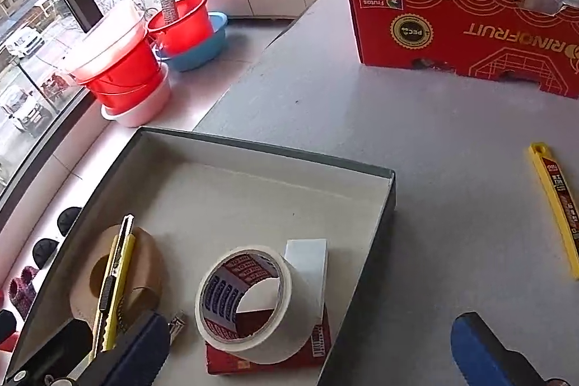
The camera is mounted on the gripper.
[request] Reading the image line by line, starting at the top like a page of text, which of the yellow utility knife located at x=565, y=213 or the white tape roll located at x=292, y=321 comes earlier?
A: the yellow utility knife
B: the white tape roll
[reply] A
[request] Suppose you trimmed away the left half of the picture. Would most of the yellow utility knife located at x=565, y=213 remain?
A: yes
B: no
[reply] A
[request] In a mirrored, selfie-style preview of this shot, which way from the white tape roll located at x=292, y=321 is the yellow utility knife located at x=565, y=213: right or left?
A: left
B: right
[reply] A
